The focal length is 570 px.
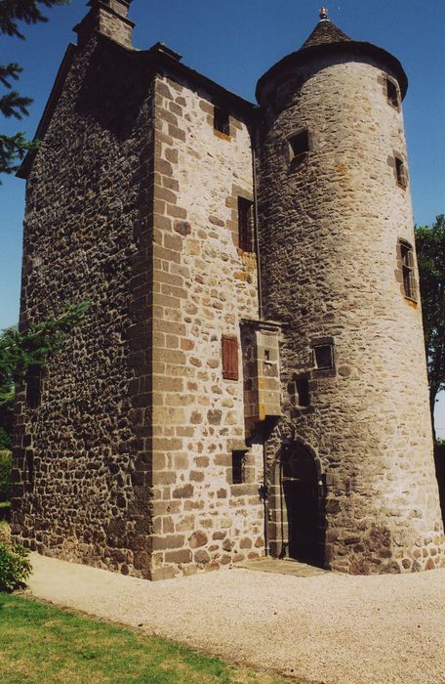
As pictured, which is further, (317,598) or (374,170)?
(374,170)

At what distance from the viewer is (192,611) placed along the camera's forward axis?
25.1ft

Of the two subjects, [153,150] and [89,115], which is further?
[89,115]

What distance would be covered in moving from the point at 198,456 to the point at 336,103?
818cm

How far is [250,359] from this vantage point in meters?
11.9

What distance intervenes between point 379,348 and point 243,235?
161 inches

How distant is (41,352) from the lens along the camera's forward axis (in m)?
6.51

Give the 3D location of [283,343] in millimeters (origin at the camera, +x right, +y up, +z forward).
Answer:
(1319, -32, 12289)

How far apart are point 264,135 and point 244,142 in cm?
53

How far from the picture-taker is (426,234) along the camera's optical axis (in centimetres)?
2181

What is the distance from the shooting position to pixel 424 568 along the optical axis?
10484 mm

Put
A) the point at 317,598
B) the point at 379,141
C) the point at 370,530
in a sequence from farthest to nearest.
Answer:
the point at 379,141 → the point at 370,530 → the point at 317,598

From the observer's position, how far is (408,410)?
11266 millimetres

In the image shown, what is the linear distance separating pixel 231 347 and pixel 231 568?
170 inches

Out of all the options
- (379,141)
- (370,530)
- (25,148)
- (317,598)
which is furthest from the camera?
(379,141)

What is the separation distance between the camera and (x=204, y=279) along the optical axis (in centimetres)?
1154

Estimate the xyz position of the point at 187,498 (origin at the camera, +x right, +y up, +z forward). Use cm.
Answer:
(-63, -283, 1027)

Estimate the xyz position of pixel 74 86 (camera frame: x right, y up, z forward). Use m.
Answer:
(-3.74, 6.46, 14.39)

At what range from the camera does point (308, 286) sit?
12008 mm

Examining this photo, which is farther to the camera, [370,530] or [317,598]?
[370,530]

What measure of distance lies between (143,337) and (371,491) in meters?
5.08

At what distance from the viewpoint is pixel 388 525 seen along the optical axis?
408 inches

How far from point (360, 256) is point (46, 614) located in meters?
8.50
